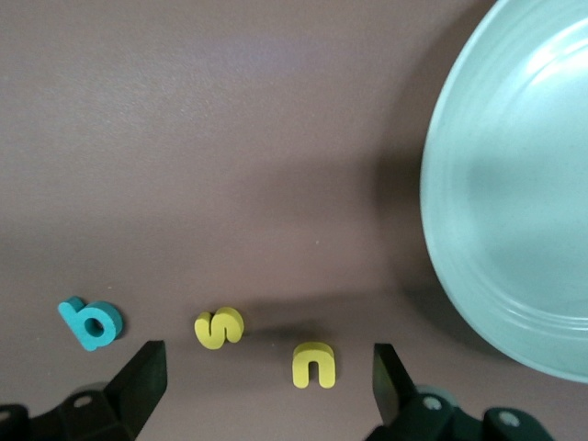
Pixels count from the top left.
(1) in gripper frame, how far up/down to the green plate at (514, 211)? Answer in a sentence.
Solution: For the arm to point straight at the green plate at (514, 211), its up/down shift in the gripper's frame is 6.3 cm up.
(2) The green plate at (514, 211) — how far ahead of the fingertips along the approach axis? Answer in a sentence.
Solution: In the gripper's forward direction, the gap from the tips to the green plate at (514, 211) measures 1.3 cm.
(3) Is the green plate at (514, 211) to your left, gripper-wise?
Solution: nope
